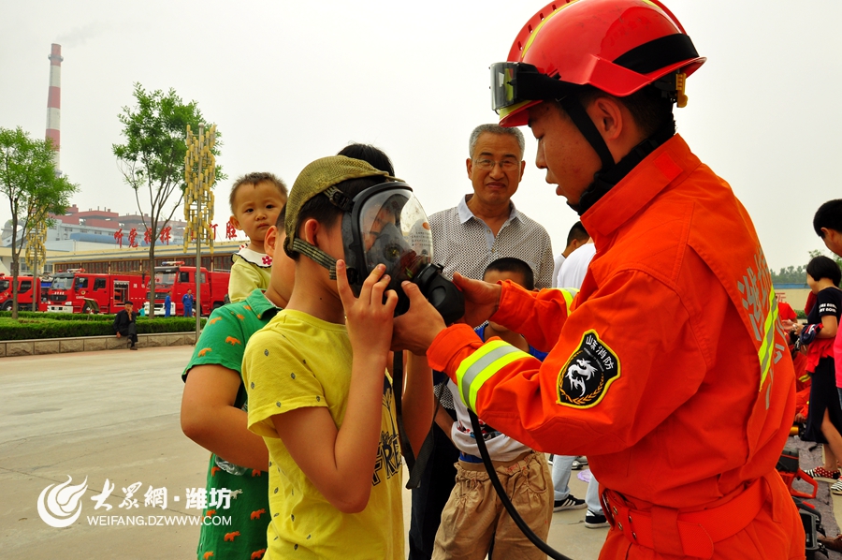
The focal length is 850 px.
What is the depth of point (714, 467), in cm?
116.4
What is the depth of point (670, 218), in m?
1.18
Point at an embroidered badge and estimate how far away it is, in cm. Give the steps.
Location: (587, 373)
Endpoints: (571, 405), (603, 343)
Apparent size = √((603 − 571)² + (405 − 343)²) = 70 px
Real size ≈ 9.2 cm
Depth = focal length × real size / apparent size = 850 × 9.2 / 70 = 111.7 cm
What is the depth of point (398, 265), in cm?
122.3
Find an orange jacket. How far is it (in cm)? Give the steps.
Location: (646, 346)
Endpoints: (576, 453), (736, 200)
Apparent size = √((736 − 576)² + (453 − 200)²) = 299 px
Real size ≈ 40.9 cm
Depth = focal length × real size / apparent size = 850 × 40.9 / 299 = 116.3 cm
